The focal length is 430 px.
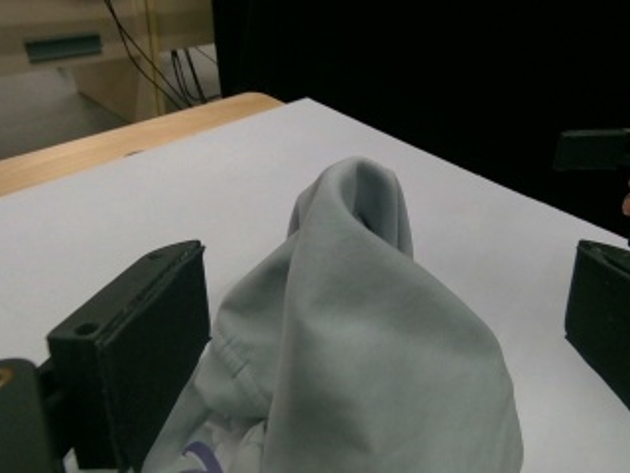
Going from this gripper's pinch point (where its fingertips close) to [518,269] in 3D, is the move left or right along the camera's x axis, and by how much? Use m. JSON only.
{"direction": "right", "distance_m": 0.165}

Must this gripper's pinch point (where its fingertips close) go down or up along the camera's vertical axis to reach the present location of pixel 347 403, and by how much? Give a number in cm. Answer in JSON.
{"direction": "down", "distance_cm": 4.7}

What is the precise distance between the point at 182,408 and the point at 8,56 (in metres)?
1.401

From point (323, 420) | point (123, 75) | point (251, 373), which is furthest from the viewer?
point (123, 75)

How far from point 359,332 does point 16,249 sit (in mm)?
298

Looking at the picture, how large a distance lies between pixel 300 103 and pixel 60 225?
36.4cm

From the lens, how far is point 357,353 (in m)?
0.143

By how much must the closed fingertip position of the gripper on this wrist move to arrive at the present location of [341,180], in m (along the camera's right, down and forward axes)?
(-0.007, -0.028, 0.041)

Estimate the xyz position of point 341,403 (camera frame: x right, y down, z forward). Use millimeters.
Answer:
(9, 54, 139)

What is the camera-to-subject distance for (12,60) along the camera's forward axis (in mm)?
1246

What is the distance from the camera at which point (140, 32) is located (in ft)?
4.926

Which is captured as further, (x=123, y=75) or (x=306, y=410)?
(x=123, y=75)

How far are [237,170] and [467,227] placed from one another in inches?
9.48

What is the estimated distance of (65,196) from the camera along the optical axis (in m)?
0.382

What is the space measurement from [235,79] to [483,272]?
1363 mm

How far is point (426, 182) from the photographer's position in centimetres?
47.3

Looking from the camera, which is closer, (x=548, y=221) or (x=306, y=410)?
(x=306, y=410)

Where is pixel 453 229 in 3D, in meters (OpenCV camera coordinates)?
(0.135, -0.007, 0.406)

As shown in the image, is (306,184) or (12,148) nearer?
(306,184)

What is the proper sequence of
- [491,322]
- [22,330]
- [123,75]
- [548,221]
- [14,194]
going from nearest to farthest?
1. [22,330]
2. [491,322]
3. [14,194]
4. [548,221]
5. [123,75]

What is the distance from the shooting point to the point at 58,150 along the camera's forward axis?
463 millimetres

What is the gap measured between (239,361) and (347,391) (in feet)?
0.221

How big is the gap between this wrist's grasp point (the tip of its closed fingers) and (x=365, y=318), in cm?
4.1

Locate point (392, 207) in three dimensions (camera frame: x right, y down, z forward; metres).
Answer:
(0.032, -0.012, 0.174)

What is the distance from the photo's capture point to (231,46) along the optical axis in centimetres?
145.0

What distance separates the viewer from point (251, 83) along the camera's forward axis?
1.451 meters

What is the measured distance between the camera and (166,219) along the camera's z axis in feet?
1.226
